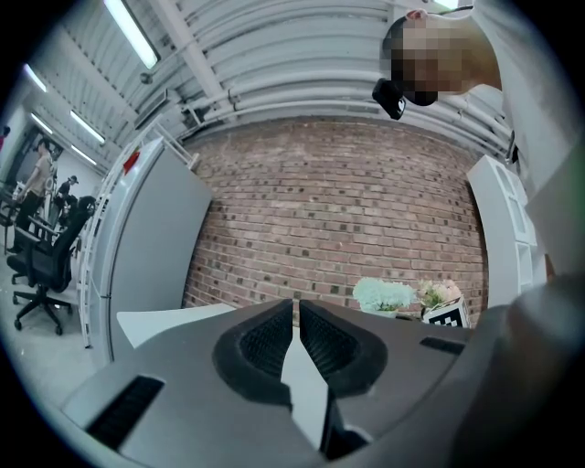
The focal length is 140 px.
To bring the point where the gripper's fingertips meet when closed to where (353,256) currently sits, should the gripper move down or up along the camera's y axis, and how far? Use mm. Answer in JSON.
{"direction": "down", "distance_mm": 74}

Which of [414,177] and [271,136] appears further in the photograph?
[271,136]

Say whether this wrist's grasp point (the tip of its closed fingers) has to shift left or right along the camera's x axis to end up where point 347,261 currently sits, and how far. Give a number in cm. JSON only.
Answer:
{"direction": "right", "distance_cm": 28.2}

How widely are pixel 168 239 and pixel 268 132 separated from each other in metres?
1.254

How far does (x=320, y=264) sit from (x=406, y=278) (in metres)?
0.490

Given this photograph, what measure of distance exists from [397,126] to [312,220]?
1338 mm

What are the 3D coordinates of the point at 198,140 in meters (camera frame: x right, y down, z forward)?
(-1.321, -1.294, 1.487)

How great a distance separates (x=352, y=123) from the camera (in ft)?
3.418

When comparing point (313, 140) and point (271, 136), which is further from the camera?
point (271, 136)

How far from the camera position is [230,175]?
1.072 m

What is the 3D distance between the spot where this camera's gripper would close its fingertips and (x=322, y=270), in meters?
0.639

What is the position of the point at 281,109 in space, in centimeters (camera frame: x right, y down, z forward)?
(-12.6, -134.7, 120.1)

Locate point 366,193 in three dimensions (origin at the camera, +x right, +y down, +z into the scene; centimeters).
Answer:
(46.9, -25.3, 80.4)

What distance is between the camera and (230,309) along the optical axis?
2.287 ft

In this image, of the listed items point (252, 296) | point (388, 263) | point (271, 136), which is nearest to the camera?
point (388, 263)

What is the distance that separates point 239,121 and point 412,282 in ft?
7.449

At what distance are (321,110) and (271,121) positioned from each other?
0.552 metres

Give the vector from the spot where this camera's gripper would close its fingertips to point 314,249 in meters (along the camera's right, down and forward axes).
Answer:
(0.110, 0.037, 0.647)

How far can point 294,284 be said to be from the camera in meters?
0.717

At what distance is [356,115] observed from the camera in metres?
1.081

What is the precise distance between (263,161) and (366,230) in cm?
93.7

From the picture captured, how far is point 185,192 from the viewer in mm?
712

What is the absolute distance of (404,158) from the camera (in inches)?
32.82

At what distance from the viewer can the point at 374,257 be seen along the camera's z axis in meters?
0.683

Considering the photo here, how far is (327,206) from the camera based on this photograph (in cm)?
82.3

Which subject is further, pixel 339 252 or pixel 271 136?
pixel 271 136

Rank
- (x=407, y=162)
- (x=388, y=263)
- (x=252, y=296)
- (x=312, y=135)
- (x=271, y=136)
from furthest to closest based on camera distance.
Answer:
(x=271, y=136), (x=312, y=135), (x=407, y=162), (x=252, y=296), (x=388, y=263)
